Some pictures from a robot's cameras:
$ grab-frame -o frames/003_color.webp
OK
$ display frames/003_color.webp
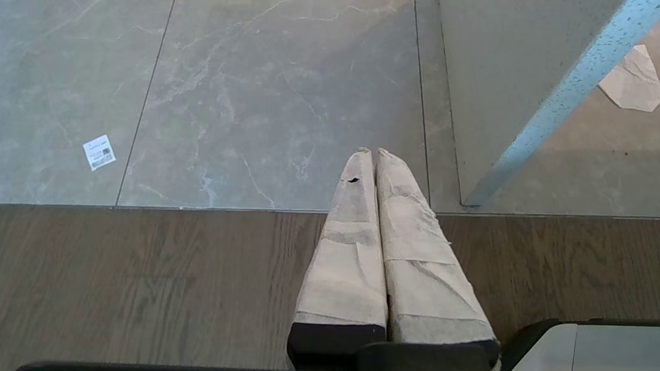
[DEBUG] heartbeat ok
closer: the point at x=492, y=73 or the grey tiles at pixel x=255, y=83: point at x=492, y=73
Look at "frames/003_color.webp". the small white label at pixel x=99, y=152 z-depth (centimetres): 79.8
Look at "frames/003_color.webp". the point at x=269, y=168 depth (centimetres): 77.5
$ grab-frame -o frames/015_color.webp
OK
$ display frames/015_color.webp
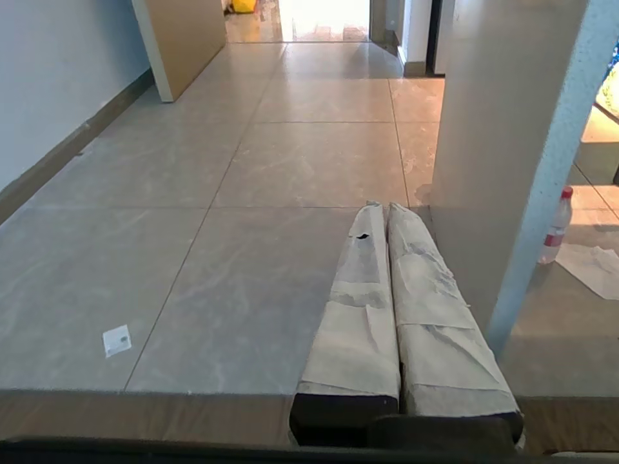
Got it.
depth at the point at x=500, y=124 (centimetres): 60.7
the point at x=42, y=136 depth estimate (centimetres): 150.4
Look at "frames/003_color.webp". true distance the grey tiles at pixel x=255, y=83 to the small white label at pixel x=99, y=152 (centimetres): 35.7
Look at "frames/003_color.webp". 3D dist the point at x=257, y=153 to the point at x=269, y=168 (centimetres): 4.3
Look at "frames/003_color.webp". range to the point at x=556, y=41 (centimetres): 39.5
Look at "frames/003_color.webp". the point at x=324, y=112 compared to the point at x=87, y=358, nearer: point at x=87, y=358
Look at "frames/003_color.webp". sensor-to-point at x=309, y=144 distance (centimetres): 79.5
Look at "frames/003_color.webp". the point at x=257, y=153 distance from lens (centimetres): 78.9
